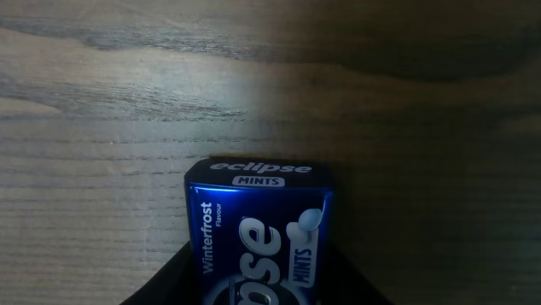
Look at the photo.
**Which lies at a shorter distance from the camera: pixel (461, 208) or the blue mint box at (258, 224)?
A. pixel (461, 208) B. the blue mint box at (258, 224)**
B. the blue mint box at (258, 224)

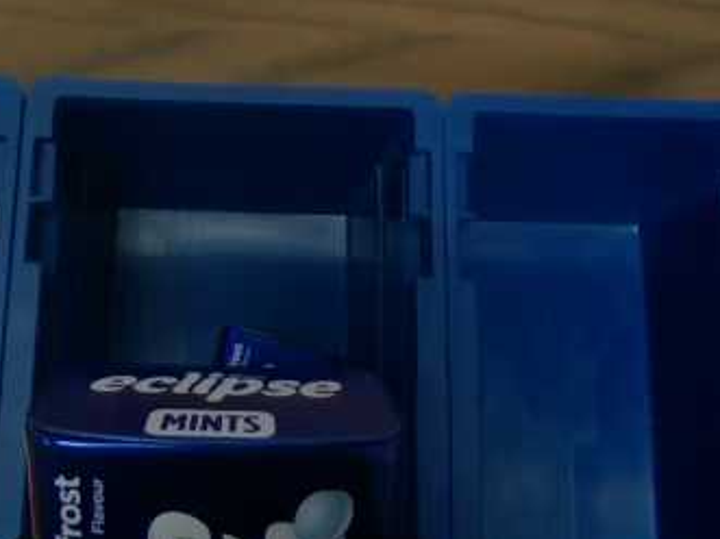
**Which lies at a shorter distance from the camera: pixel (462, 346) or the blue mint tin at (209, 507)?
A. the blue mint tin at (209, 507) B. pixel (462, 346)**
A. the blue mint tin at (209, 507)

